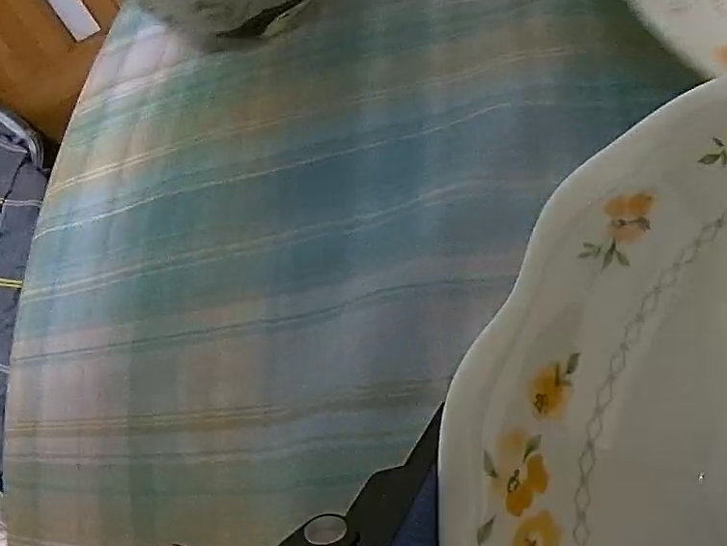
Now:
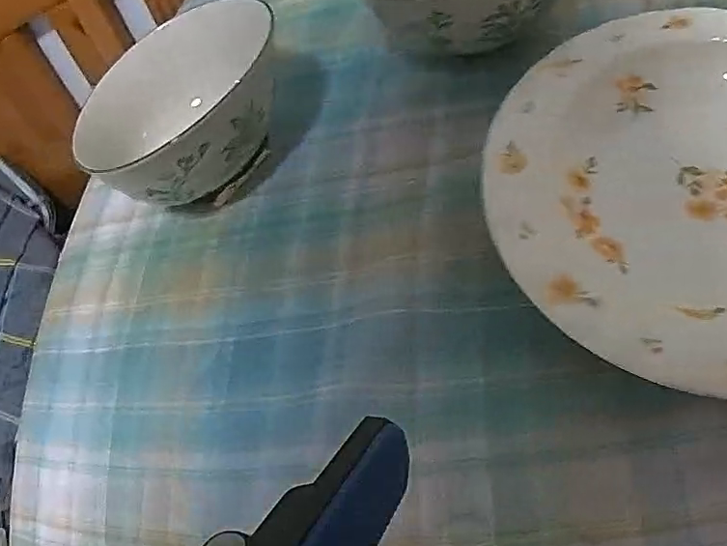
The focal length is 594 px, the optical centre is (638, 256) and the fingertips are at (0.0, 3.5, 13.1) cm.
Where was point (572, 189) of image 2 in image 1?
out of view
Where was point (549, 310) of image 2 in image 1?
[723, 76]
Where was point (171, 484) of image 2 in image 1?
[220, 346]
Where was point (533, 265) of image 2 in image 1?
[692, 37]
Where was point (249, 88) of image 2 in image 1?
out of view
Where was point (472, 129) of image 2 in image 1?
out of view
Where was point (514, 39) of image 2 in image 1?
out of view
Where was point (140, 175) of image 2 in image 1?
out of view
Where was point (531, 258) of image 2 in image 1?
[688, 31]
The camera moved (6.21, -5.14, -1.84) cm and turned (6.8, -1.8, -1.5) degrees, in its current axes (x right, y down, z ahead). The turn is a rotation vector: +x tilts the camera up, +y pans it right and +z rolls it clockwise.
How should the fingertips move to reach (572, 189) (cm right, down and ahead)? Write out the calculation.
Same point in image 1: out of view, so can't triangulate
Depth by eye ≈ 24.2 cm
Right of the camera = (x - centre x) × depth / focal length = (572 - 638) × 24.2 / 594 = -2.7 cm
Down from the camera = (y - centre y) × depth / focal length = (189 - 256) × 24.2 / 594 = -2.7 cm
From the fingertips = (right, down, depth) - fingertips = (-2.7, -2.7, 24.2) - (0.0, 3.5, 13.1) = (-2.7, -6.2, 11.1) cm
Is that point where the fingertips would close? no
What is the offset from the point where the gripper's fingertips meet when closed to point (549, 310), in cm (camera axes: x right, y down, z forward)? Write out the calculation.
Same point in image 1: (723, 76)
Lens distortion: small
Without the rotation = (723, 76) rotated by (-6.8, 1.8, 1.5) degrees = (743, 152)
Disparity in x = 743 - 549 = 194 px
Pixels from centre = 743 - 638 = 105 px
Depth = (focal length × move right - pixels from centre × move ahead) / disparity = (594 × 6.21 - 105 × (-1.84)) / 194 = (3688.74 - (-193.2)) / 194 = 3881.94 / 194 = 20.0 cm
Right of the camera = (x - centre x) × depth / focal length = (549 - 638) × 20.0 / 594 = -3.0 cm
Down from the camera = (y - centre y) × depth / focal length = (310 - 256) × 20.0 / 594 = 1.8 cm
From the fingertips = (right, down, depth) - fingertips = (-3.0, 1.8, 20.0) - (0.0, 3.5, 13.1) = (-3.0, -1.7, 6.9) cm
Is that point where the fingertips would close? no
